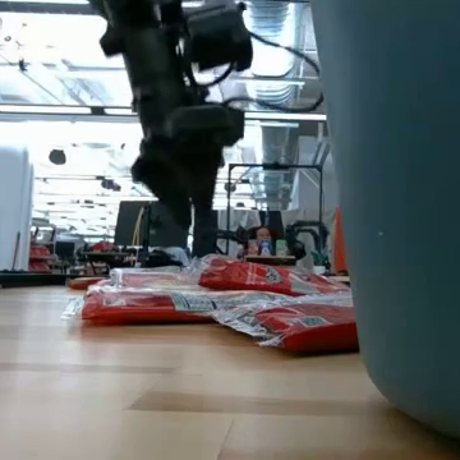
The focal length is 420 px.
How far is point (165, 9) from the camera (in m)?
0.424
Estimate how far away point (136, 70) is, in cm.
42.3
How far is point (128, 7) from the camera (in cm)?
42.2
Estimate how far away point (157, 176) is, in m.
0.462
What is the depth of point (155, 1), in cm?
41.6
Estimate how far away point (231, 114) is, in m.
0.378
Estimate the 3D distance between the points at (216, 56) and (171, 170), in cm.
13.3
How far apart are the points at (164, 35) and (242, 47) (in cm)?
8.1
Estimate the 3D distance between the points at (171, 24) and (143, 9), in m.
0.032
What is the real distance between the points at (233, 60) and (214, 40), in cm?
3.0
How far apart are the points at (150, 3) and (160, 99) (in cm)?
9.7
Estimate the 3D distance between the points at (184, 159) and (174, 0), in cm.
16.7
